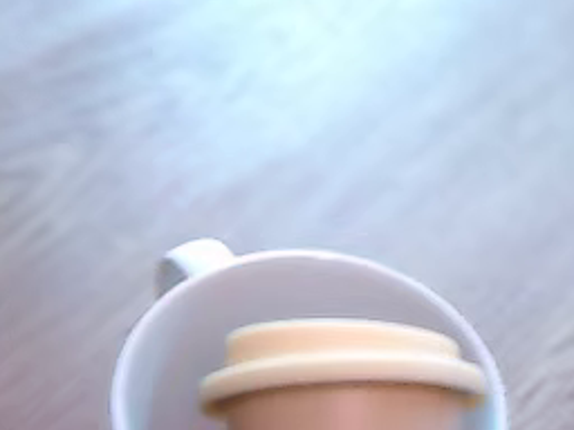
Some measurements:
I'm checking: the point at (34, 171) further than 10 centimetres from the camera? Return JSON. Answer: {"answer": true}
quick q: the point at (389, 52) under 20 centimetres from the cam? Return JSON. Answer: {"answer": false}
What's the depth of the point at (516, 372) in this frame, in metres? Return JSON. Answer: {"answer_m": 0.315}
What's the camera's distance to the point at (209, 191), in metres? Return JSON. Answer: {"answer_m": 0.364}
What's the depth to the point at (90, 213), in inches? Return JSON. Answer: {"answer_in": 13.8}
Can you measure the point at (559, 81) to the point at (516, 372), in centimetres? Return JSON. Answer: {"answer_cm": 16.0}
